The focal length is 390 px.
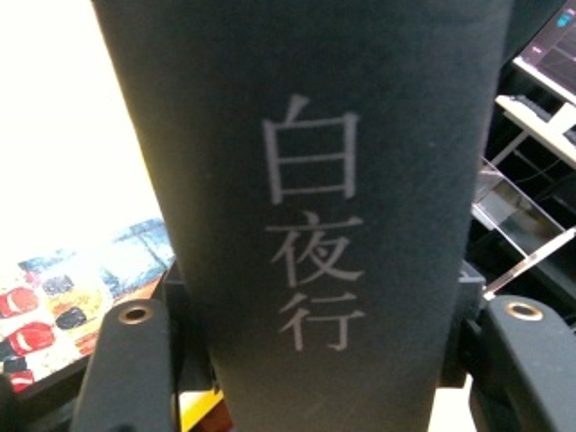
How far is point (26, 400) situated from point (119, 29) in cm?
5.8

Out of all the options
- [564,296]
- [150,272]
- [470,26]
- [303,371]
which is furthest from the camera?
[564,296]

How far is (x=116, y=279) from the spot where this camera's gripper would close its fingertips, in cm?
9.5

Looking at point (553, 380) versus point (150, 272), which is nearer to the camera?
point (553, 380)

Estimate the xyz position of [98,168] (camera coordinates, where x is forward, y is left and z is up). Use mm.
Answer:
(204, 101, 25)

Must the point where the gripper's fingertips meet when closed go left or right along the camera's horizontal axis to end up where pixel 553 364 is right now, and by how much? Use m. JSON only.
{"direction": "right", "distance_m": 0.034}

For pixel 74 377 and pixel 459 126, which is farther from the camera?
pixel 74 377

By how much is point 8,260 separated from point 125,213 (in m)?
0.056

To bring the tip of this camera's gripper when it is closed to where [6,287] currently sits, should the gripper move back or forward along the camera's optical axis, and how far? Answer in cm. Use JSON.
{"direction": "forward", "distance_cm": 2.6}

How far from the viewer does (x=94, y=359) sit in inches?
2.33

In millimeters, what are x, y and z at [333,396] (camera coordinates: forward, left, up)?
(66, -8, -30)

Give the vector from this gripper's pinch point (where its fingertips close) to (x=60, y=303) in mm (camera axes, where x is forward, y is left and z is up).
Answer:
(32, 91, -27)

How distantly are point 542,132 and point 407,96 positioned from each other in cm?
159.3

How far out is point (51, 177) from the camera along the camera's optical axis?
0.184 metres

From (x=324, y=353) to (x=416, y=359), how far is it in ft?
0.054

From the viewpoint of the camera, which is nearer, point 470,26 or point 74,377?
point 470,26

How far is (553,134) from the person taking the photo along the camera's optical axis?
137.1 centimetres

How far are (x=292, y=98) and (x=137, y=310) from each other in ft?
0.174

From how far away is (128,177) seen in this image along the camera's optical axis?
0.692ft

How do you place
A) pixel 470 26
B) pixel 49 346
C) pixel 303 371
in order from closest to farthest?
pixel 470 26 → pixel 303 371 → pixel 49 346

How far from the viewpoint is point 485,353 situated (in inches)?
2.78

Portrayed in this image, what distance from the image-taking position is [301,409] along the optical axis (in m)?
0.068

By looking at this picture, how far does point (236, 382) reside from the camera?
69 mm

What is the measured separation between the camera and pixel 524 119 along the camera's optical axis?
4.506 feet

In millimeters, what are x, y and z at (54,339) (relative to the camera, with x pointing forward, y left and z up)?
(135, 83, -44)

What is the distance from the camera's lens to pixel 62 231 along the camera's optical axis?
0.167 m
